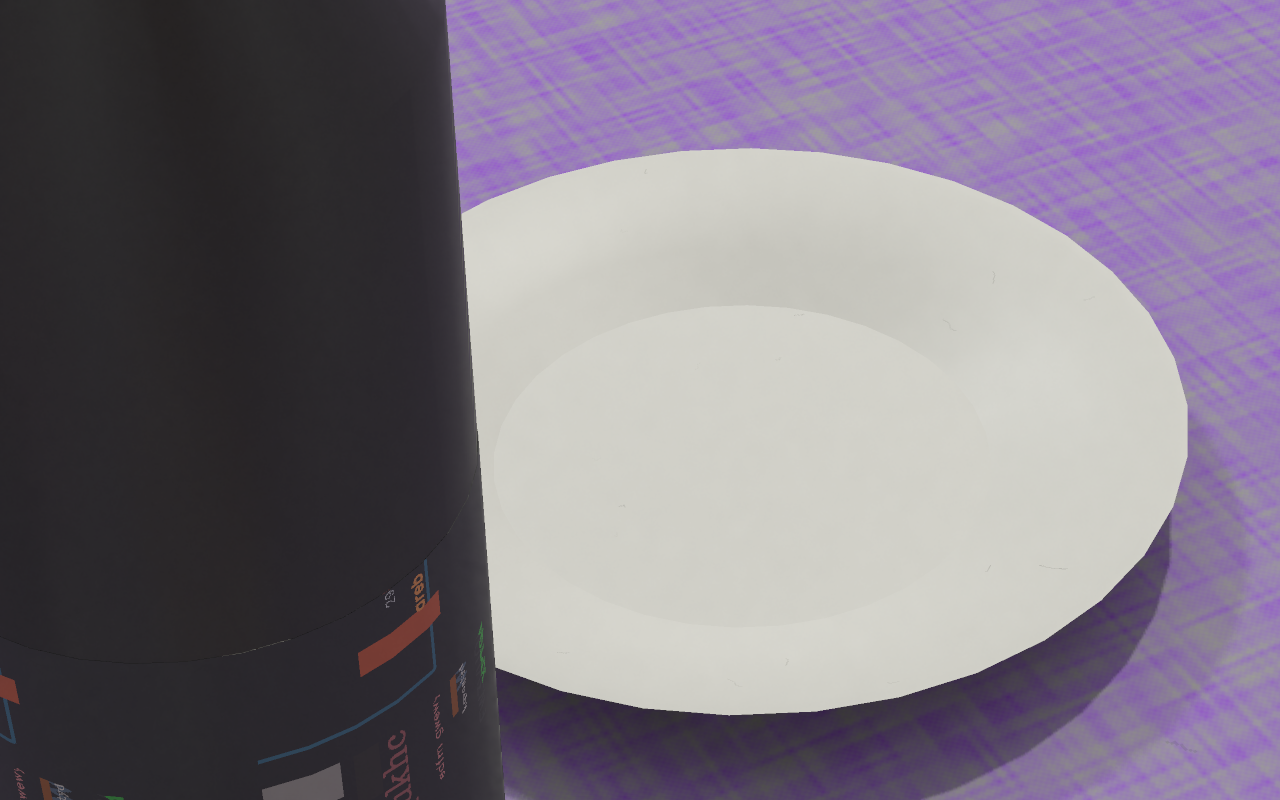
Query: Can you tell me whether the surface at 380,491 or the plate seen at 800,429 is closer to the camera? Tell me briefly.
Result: the surface at 380,491
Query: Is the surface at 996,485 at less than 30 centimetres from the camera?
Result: No
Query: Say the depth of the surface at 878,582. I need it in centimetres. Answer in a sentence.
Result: It's about 66.4 centimetres away.
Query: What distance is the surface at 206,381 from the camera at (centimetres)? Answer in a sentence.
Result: The depth is 40.3 centimetres.
